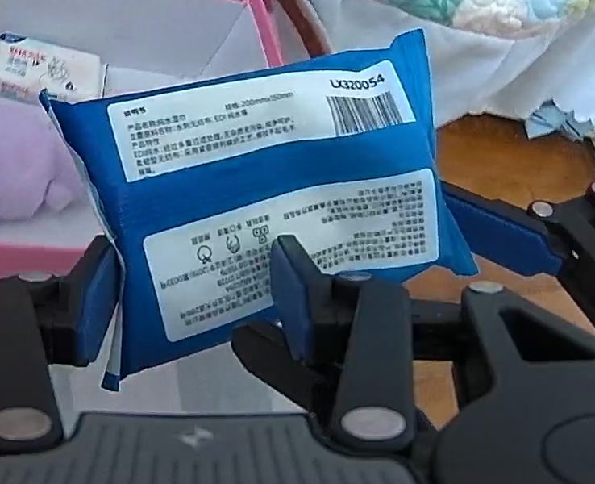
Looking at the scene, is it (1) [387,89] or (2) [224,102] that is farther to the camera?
(1) [387,89]

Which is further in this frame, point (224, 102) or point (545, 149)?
point (545, 149)

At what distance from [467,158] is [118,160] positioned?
568mm

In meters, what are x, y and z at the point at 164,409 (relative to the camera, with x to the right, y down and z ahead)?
(-0.078, 0.106, 0.357)

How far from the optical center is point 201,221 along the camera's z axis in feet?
0.49

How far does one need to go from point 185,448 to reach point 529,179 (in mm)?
717

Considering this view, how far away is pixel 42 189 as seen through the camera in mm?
336

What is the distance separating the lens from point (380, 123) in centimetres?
16.5

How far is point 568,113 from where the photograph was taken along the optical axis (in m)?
0.68

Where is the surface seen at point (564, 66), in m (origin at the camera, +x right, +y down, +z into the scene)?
(0.317, -0.183, 0.628)

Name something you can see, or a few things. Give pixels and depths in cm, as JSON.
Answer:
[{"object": "blue wipes pack", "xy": [268, 191], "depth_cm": 15.6}]

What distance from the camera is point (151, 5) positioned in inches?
15.00

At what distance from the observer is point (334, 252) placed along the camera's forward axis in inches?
6.56

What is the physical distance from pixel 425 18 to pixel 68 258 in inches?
12.79

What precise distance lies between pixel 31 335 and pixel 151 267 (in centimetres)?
6.7

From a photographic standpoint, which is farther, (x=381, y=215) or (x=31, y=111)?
(x=31, y=111)

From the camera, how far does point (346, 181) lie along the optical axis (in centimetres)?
16.3

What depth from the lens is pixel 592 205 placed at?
181 mm
